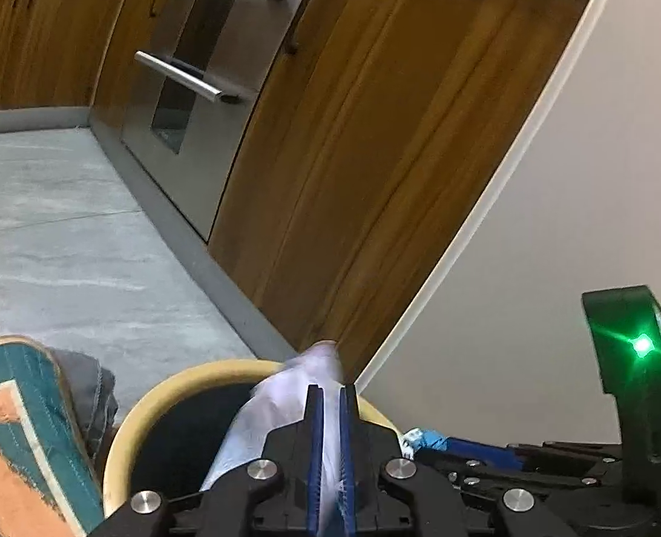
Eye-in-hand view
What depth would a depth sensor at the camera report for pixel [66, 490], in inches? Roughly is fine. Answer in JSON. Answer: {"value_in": 7}
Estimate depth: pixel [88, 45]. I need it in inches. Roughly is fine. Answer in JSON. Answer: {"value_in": 40}
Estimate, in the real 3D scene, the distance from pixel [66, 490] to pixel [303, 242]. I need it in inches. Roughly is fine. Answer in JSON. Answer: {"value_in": 18}
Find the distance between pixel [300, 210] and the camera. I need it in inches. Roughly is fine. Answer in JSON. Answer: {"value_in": 22}
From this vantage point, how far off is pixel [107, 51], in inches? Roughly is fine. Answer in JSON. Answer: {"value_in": 42}
